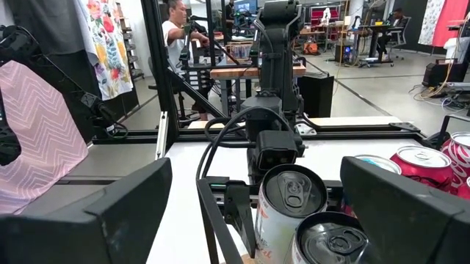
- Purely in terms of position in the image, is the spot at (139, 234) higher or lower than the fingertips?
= lower
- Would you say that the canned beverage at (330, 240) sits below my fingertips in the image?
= yes
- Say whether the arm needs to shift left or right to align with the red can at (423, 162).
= right
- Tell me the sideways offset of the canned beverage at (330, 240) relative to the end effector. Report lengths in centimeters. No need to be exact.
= 5 to the right
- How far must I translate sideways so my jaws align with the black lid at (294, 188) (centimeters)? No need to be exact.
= 4 to the right
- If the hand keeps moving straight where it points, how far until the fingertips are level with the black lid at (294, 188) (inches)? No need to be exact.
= 3
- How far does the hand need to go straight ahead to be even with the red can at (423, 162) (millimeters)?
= 155
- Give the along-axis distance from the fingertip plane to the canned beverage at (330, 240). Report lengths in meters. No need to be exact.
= 0.02
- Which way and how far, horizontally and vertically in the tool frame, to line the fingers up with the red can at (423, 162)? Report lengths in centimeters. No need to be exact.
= 21 to the right; 8 down
